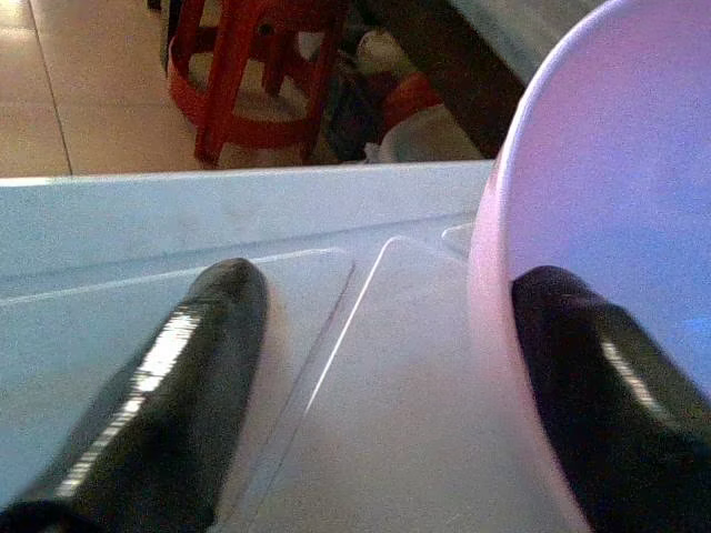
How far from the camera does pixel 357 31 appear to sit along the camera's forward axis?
1.028 meters

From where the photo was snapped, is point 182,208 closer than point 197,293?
No

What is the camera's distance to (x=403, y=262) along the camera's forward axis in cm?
14.5

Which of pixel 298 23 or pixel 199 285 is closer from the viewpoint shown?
pixel 199 285

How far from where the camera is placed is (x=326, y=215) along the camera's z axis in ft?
0.463

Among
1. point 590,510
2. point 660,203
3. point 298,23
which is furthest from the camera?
point 298,23

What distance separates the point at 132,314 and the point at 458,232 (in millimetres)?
115

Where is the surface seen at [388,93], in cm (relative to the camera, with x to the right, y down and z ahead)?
(8.0, -38.6, 104.1)

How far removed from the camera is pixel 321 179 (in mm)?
150

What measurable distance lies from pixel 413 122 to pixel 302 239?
0.844 metres

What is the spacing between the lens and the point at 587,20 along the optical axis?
0.267 feet

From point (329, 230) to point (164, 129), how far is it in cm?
97.0

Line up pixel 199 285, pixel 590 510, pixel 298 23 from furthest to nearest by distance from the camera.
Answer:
pixel 298 23 → pixel 199 285 → pixel 590 510

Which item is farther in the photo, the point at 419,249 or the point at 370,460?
the point at 419,249

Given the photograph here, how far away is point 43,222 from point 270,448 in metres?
0.070

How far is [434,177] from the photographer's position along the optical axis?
0.597 feet

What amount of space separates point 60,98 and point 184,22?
0.987ft

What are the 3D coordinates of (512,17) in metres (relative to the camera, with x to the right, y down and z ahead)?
(0.113, -0.172, 0.317)

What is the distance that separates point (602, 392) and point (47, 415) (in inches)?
3.58

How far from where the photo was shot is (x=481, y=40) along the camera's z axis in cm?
35.0

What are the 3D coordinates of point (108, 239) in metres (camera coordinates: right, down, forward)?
(-0.056, -0.005, 0.103)

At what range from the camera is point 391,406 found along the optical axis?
0.354 feet

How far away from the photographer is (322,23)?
34.28 inches
